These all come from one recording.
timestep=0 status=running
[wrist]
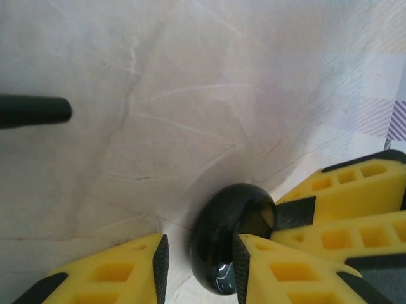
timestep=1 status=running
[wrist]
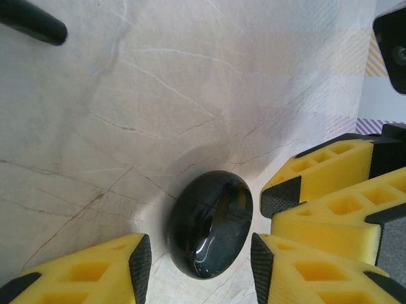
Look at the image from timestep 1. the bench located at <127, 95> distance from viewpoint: 7.9 centimeters
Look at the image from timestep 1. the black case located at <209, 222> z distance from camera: 9.8 centimeters
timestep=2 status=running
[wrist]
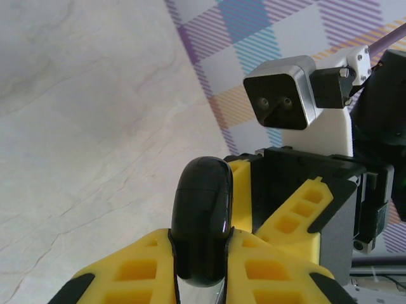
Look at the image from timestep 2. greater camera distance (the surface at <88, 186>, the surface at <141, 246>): The surface at <88, 186>
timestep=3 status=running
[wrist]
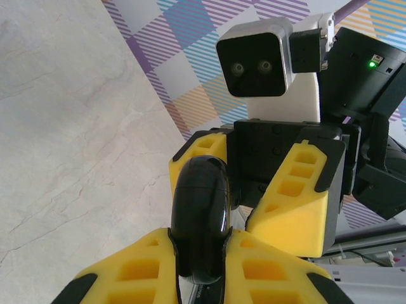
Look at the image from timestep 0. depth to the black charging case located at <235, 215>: 10.0 centimeters
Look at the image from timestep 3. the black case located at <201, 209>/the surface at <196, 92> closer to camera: The black case located at <201, 209>
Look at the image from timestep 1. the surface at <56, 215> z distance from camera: 7.0 centimeters
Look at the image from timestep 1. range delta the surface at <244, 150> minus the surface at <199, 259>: 4.8 centimeters
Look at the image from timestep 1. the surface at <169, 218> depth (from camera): 10.4 centimeters
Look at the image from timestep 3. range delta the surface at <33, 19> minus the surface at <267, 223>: 22.5 centimeters
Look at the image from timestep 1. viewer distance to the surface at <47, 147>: 6.4 centimeters
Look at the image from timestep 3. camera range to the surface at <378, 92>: 20.1 centimeters
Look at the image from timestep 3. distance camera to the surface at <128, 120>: 42.9 centimeters
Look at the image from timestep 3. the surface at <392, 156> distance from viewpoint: 22.0 centimeters
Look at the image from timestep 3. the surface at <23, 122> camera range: 27.0 centimeters
